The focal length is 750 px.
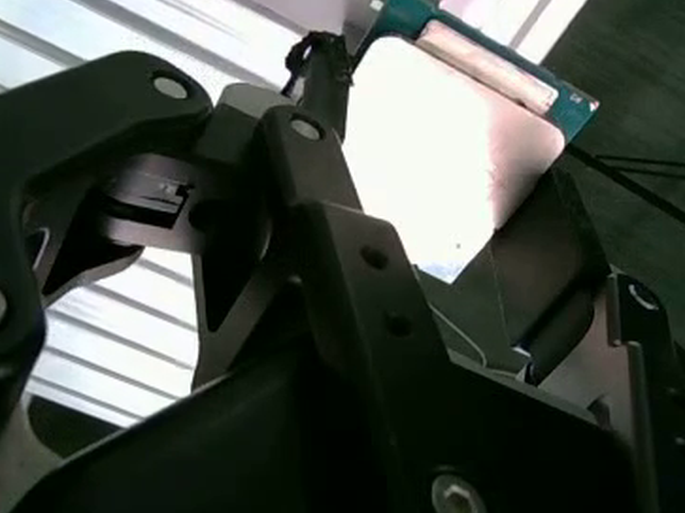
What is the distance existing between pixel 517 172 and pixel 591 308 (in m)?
0.035

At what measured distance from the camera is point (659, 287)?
5.034 feet

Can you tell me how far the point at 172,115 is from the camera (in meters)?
0.101

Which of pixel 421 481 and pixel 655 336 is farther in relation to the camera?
pixel 655 336

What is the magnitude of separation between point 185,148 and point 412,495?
59 millimetres

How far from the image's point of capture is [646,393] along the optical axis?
0.093m

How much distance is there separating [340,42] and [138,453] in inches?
3.82

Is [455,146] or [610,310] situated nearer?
[610,310]

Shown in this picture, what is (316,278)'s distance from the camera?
8.6cm

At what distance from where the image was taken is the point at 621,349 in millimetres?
104

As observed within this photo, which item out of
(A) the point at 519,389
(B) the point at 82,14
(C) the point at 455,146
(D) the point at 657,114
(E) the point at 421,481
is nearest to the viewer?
(E) the point at 421,481

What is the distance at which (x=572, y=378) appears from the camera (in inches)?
4.49

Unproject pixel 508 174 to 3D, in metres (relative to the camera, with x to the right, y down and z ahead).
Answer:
(0.033, -0.016, 0.146)

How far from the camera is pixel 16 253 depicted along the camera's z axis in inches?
2.87

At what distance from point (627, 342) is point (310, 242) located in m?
0.048

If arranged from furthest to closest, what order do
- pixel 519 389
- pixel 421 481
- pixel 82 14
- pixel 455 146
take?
pixel 82 14, pixel 455 146, pixel 519 389, pixel 421 481

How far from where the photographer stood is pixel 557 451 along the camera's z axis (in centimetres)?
8.7

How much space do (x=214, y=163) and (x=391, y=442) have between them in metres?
0.052

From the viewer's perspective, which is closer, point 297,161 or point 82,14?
point 297,161

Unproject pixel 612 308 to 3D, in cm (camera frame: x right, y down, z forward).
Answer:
(4.1, 0.8, 11.4)

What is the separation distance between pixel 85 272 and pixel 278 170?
30 millimetres

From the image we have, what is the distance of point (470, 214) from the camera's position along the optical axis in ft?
0.501

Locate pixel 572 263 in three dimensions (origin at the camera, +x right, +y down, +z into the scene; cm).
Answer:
(4.1, 0.1, 13.1)
